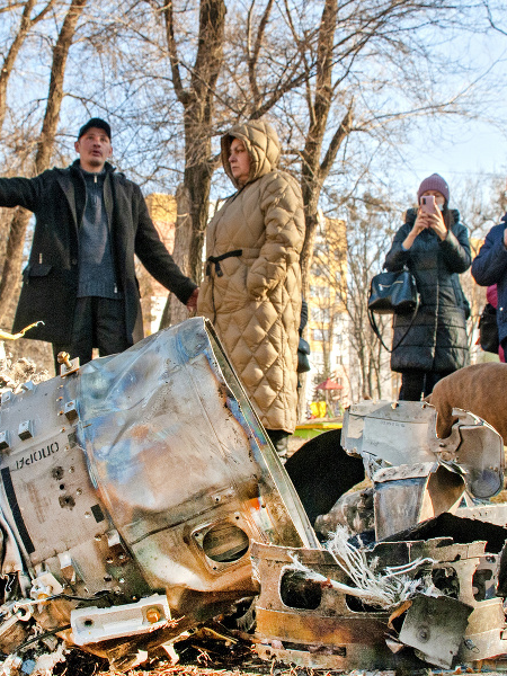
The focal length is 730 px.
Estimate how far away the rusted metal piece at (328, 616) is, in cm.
164.6
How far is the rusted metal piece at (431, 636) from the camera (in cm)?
158.4
